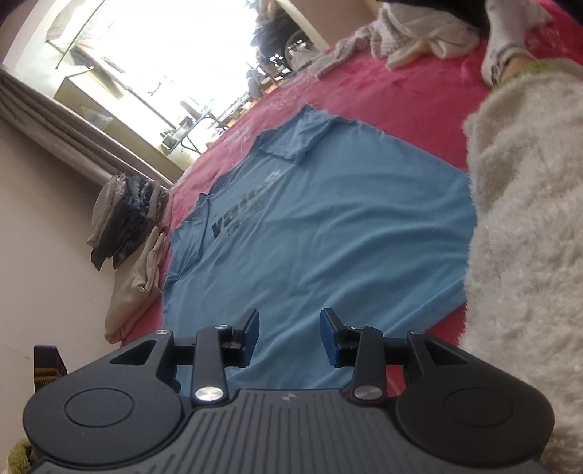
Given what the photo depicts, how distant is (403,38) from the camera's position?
389 mm

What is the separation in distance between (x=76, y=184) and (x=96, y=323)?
1.018 metres

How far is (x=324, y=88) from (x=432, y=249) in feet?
1.767

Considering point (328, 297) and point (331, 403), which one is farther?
point (328, 297)

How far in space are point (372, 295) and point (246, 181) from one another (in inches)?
15.19

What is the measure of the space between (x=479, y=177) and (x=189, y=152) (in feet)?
8.544

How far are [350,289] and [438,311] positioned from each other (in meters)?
0.083

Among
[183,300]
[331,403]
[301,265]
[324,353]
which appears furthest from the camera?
[183,300]

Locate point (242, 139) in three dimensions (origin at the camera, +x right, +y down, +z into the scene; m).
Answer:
(-0.150, -0.311, 0.705)

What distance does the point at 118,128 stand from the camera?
66.25 inches

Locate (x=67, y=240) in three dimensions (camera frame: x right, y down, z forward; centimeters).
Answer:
(-136.0, -6.0, 118.4)

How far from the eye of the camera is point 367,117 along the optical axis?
37.3 centimetres

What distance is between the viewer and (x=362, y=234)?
0.853 feet

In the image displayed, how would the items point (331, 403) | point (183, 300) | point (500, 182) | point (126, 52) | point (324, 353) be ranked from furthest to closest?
point (126, 52), point (183, 300), point (324, 353), point (500, 182), point (331, 403)

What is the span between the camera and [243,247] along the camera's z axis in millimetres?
393

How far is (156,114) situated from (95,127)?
885 mm

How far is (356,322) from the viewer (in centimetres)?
21.7

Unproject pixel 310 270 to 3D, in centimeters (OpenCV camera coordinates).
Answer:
(1.6, 2.0, 28.3)

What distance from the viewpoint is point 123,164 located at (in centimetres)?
154.2

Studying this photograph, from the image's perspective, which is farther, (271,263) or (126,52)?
(126,52)

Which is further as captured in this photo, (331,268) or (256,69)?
(256,69)

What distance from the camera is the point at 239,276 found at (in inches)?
14.26

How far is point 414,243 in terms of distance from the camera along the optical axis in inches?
8.51
